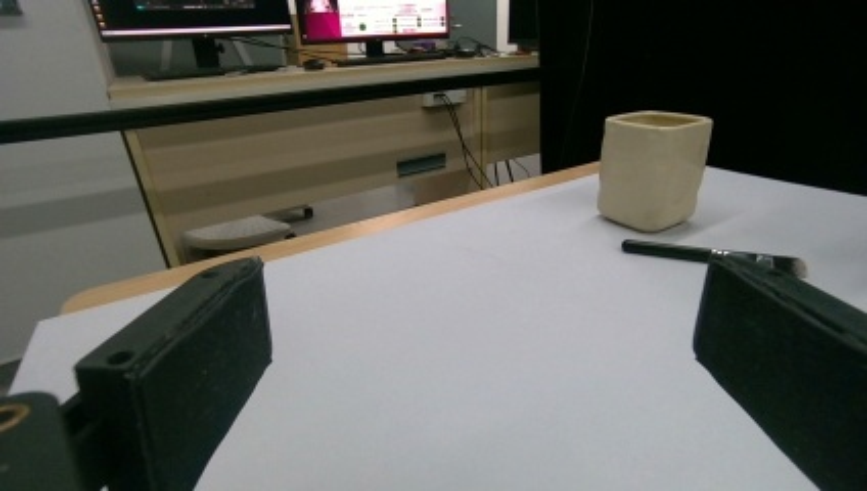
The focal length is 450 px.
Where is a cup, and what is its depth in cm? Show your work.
Position in the image: (657, 140)
Opposite edges: (599, 164), (703, 177)
Size in pixels = √((703 − 599)² + (177 − 164)²) = 105 px
Physical size ≈ 10.0 cm
Distance = focal length × physical size ÷ size in pixels = 450 × 10.0 ÷ 105 = 42.9 cm
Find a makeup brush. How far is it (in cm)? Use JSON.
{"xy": [683, 252], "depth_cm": 39.6}
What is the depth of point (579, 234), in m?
0.462
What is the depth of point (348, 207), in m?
2.361
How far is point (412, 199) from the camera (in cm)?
241.5
